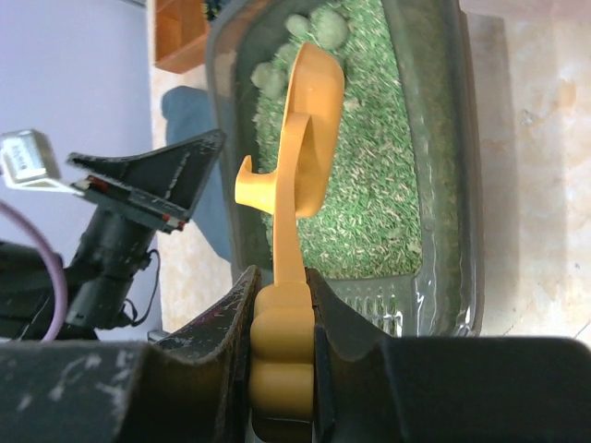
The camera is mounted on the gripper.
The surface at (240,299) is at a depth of 11 cm.
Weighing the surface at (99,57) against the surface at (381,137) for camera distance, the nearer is the surface at (381,137).
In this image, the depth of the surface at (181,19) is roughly 54 cm.
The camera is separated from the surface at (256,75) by 42 cm.
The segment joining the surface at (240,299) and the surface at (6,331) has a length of 28 cm.
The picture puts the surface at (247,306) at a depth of 10 cm.
